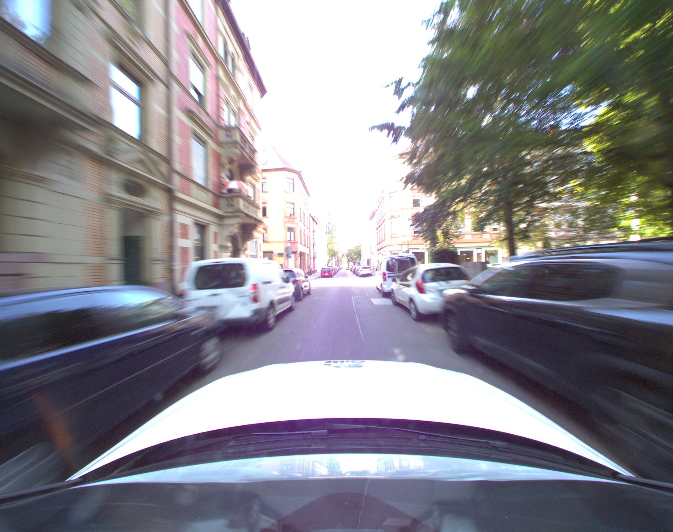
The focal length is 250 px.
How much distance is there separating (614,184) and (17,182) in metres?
19.0

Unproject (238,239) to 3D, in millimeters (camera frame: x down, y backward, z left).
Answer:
(-1470, -14904, 6063)

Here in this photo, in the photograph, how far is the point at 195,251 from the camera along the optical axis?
10861mm

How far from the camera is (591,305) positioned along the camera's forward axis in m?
2.12

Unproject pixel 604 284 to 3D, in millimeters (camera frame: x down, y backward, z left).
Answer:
(165, -2112, -2205)

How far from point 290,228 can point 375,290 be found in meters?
23.6

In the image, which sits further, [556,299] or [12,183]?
[12,183]

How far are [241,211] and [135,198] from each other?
201 inches

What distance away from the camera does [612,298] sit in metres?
1.99

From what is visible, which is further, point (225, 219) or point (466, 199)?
point (225, 219)

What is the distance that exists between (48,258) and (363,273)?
30.3 meters

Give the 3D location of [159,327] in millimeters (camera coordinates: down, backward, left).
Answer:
(688, -2787, 2010)

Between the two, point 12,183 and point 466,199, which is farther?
point 466,199

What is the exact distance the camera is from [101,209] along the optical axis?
21.5 feet

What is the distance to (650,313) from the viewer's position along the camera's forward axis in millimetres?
1723

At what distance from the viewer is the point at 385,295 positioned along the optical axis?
479 inches

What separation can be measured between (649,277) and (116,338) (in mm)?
4334

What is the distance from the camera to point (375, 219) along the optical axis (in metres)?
45.9

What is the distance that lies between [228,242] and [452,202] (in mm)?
11640

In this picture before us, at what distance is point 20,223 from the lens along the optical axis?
4.81 metres

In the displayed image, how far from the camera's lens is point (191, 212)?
33.8ft

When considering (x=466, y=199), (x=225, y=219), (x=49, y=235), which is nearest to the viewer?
(x=49, y=235)

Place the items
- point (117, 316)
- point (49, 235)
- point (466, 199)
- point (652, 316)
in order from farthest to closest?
point (466, 199) > point (49, 235) > point (117, 316) > point (652, 316)
